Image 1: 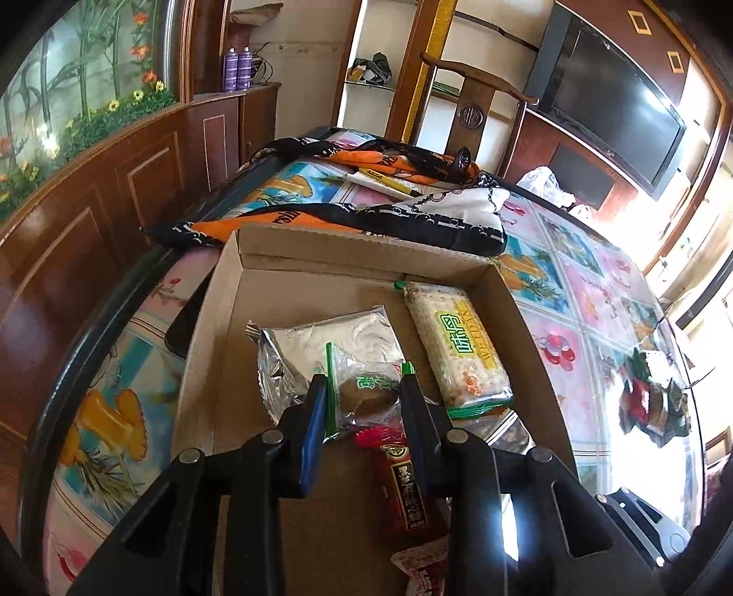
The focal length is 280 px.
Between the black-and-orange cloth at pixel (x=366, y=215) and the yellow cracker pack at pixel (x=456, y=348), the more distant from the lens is the black-and-orange cloth.
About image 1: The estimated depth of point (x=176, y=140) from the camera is 77 cm.
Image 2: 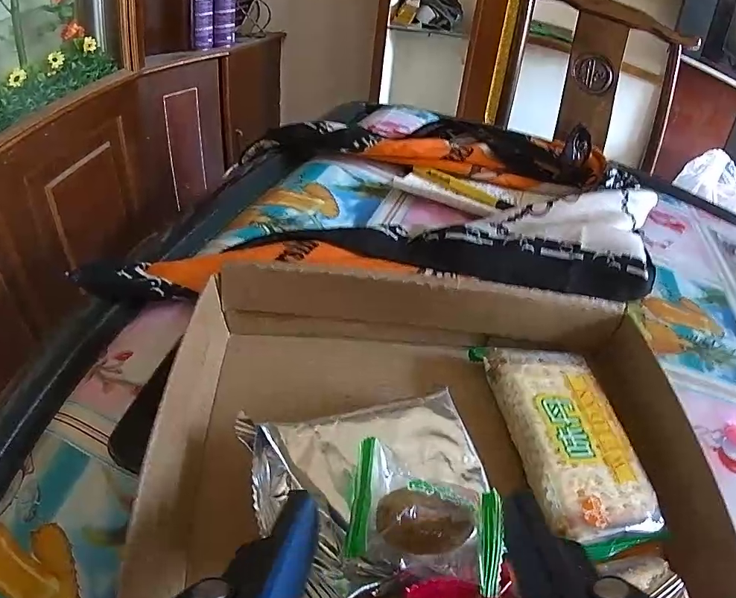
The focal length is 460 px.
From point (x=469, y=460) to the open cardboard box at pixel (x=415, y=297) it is 8 cm.
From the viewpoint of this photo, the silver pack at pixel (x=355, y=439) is 14 cm away.
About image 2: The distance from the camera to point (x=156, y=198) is 120 cm.
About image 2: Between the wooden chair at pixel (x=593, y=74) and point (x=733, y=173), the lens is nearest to the wooden chair at pixel (x=593, y=74).
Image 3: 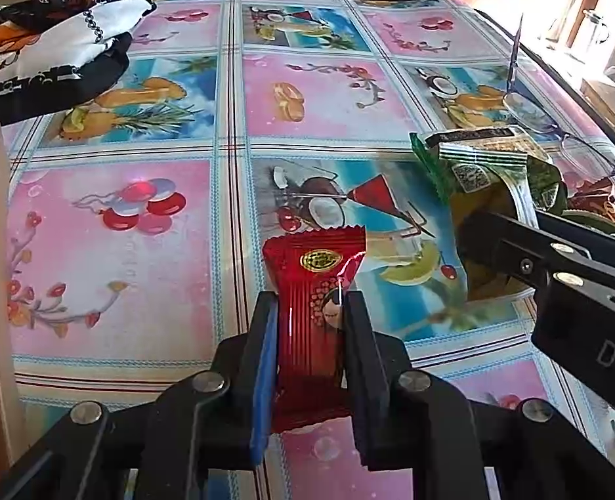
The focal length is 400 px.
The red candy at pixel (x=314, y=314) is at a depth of 12 cm.
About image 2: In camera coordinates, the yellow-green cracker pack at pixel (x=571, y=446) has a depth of 15 cm.
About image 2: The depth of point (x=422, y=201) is 36 cm.
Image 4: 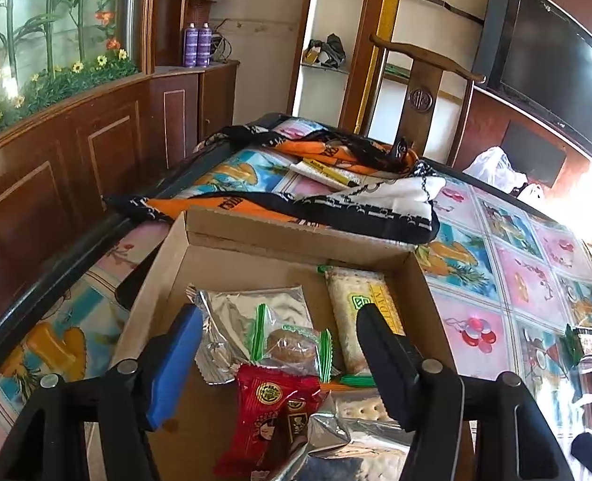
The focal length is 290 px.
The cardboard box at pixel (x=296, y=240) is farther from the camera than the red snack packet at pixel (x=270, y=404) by 11 cm.
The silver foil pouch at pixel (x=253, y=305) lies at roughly 18 cm from the camera.
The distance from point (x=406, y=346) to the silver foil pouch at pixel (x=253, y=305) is 11 cm.
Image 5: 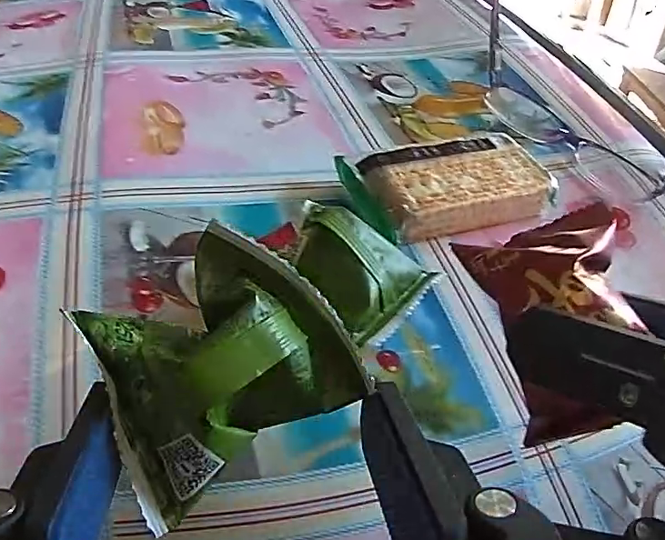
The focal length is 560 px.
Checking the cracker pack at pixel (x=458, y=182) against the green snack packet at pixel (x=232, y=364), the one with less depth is the green snack packet.
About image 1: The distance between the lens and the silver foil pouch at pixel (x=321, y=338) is 14 cm.
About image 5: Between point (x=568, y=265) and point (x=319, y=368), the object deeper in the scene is point (x=568, y=265).
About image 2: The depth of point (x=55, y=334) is 22 cm.
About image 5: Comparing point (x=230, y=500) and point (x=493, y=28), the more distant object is point (x=493, y=28).
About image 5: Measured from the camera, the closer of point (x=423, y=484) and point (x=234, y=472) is point (x=423, y=484).
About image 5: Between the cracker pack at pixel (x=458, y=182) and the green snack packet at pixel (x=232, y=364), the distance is 17 cm.
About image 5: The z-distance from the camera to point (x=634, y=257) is 25 cm.
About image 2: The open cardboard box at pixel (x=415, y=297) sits 20 cm from the camera.
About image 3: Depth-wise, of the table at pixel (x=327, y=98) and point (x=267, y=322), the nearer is point (x=267, y=322).
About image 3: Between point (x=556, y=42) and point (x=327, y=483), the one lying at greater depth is point (x=556, y=42).
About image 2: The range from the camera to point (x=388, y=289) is 20 cm.
